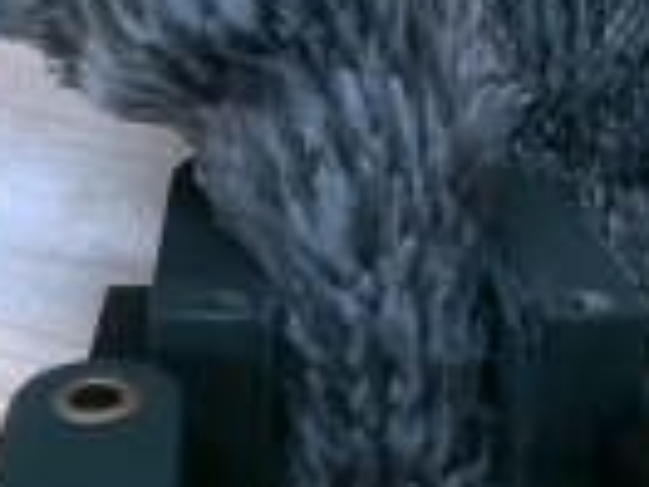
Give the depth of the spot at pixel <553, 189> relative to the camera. The depth is 3.7 in.
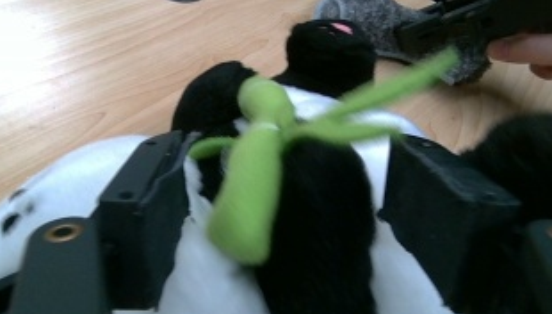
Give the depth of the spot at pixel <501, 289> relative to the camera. The depth is 2.8 in.
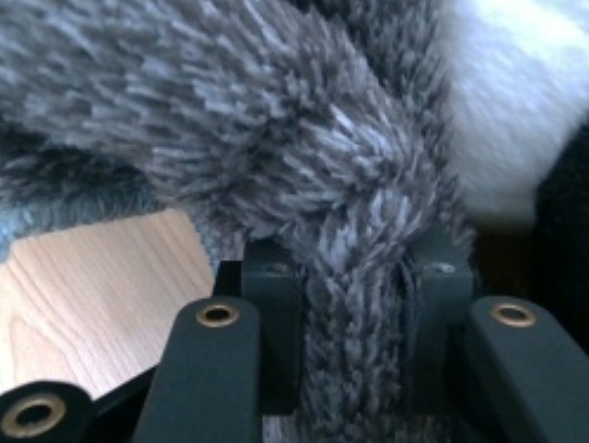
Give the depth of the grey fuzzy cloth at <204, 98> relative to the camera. The depth is 2.8 in.
